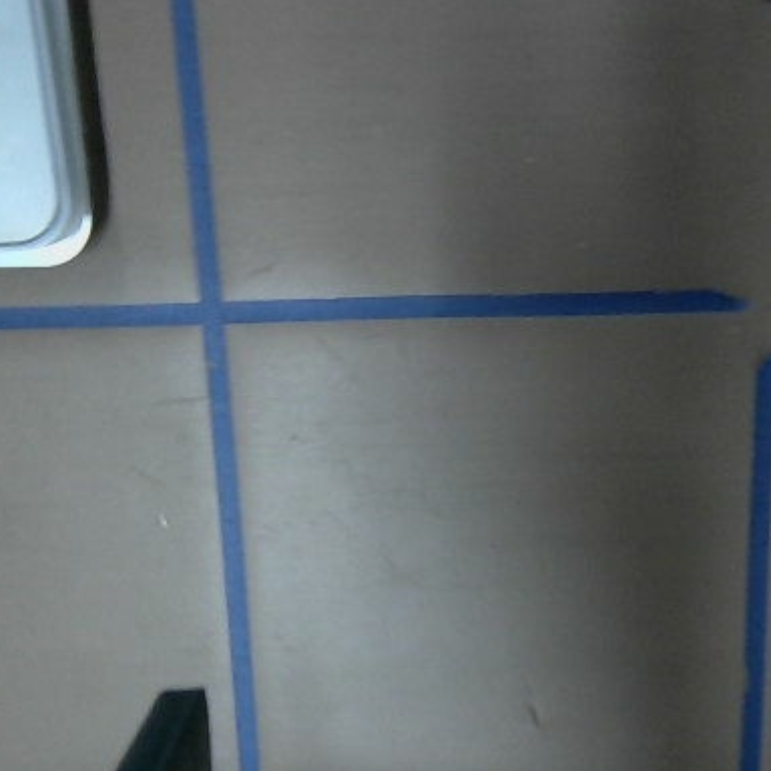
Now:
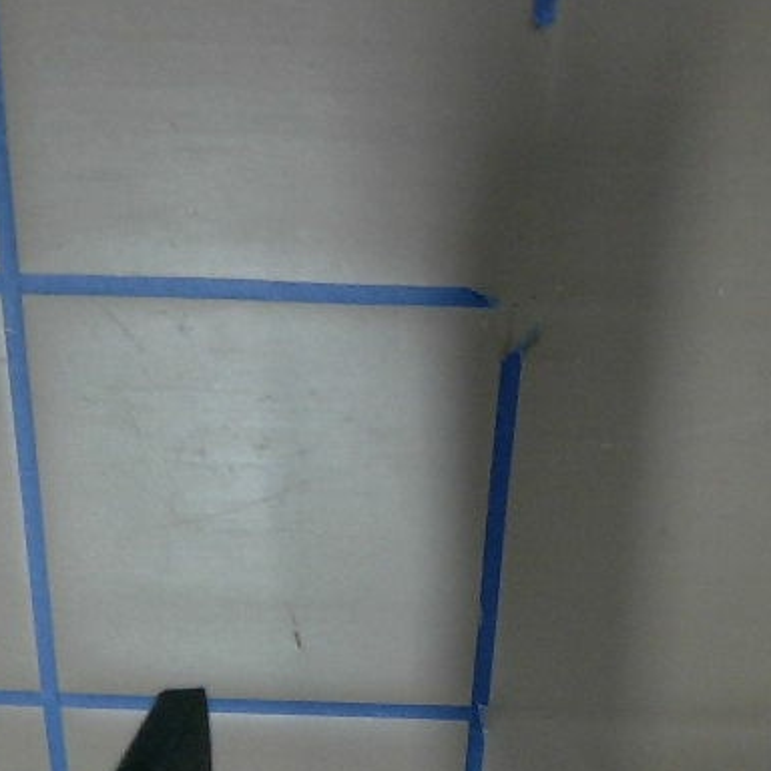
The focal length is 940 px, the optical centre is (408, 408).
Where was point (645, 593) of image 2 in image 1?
out of view
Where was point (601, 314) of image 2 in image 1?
out of view
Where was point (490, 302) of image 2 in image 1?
[738, 304]
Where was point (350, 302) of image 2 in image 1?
[584, 311]
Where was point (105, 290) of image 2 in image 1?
[314, 316]
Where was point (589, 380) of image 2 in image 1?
out of view
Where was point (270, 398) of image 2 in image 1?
[495, 427]
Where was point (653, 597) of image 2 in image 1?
out of view
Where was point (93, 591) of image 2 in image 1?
[295, 664]
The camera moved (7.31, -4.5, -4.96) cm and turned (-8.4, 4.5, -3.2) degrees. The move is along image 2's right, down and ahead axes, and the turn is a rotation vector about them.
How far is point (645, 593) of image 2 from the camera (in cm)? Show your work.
In image 1: out of view, so can't triangulate
Depth ≈ 48.9 cm
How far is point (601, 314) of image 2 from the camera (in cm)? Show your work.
In image 1: out of view, so can't triangulate
Depth ≈ 43.7 cm
